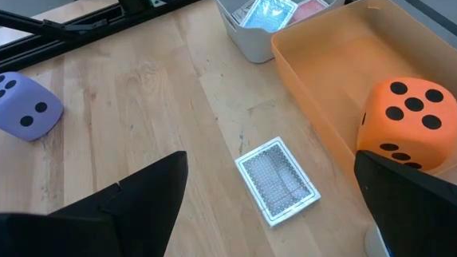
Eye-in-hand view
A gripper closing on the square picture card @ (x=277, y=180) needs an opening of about 6.7 cm.
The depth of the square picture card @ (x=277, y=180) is 30.3 cm.
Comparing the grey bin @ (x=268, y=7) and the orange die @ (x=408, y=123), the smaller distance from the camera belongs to the orange die.
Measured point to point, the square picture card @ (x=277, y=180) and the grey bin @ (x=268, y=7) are 27.7 cm apart.
